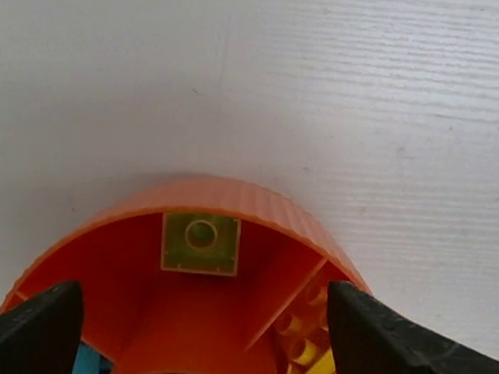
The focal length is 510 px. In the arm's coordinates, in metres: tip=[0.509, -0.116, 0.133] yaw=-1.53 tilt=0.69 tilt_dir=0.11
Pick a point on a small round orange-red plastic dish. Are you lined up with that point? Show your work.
Small round orange-red plastic dish: pixel (204, 273)
Spot straight below the gripper: (214, 246)
Gap right in the image ≈ -0.004 m
Gap up in the image ≈ -0.011 m
Image right, in the arm's axes = (cos(yaw), sin(yaw)) = (cos(-1.53), sin(-1.53)) = (0.041, -0.999)
Image up, in the arm's axes = (-sin(yaw), cos(yaw)) = (0.999, 0.041)
Move = gap right × image right + gap up × image up = -0.004 × (0.041, -0.999) + (-0.011) × (0.999, 0.041) = (-0.011, 0.004) m
Goal = tip + move = (0.509, -0.116) + (-0.011, 0.004) = (0.498, -0.112) m
Length of the move = √((-0.011)² + 0.004²) = 0.012 m
Lined up (within 0.02 m)? 0.012 < 0.02, so yes
